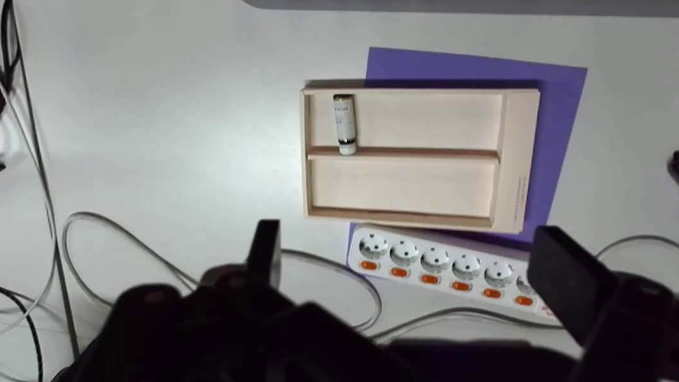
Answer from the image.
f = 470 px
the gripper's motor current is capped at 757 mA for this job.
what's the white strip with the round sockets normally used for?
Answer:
it's used to plug several electrical devices into one power source.
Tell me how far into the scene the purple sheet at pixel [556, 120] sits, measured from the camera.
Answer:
~58.7 cm
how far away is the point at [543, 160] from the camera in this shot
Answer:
~60.6 cm
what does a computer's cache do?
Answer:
it keeps frequently used data close at hand so it can be fetched faster.
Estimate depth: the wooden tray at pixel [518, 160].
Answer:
~59.5 cm
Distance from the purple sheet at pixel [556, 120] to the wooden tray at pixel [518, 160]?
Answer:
~6.5 cm
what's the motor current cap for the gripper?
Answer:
the gripper's motor current is capped at 757 mA.
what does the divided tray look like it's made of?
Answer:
light-coloured wood
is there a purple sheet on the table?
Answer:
yes, there is
